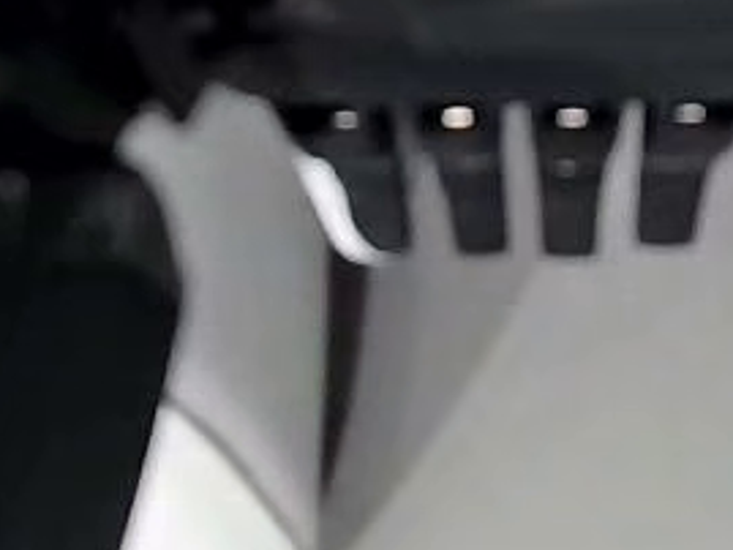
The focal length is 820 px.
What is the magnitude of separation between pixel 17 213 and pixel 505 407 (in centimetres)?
53.3

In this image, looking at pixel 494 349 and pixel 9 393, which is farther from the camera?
pixel 494 349

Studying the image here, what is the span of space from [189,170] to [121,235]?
1.086ft

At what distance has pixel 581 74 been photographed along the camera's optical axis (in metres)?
0.083

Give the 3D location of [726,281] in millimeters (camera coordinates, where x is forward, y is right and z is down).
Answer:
(477, 221, 4)

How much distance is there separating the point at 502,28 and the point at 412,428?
0.568 m

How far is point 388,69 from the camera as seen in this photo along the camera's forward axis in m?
0.083

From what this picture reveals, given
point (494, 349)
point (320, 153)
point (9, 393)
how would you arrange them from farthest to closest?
1. point (494, 349)
2. point (320, 153)
3. point (9, 393)

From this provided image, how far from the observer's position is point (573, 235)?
5.72 inches

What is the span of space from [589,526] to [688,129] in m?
0.436

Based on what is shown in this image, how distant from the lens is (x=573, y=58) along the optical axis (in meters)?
0.080

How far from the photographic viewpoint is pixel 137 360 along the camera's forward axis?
2.74 inches

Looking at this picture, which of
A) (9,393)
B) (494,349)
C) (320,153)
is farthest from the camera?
(494,349)

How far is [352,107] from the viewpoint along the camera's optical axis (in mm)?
99

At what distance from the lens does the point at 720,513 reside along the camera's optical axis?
0.434 meters

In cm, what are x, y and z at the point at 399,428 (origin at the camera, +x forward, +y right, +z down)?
(63.5, 2.6, 11.8)

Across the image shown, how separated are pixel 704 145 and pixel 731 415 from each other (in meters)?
0.389

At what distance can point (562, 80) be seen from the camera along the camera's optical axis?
3.34 inches

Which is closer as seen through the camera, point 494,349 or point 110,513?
point 110,513

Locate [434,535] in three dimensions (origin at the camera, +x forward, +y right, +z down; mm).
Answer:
(577, 48, 183)

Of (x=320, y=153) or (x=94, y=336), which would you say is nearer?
(x=94, y=336)

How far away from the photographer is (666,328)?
49.6 centimetres
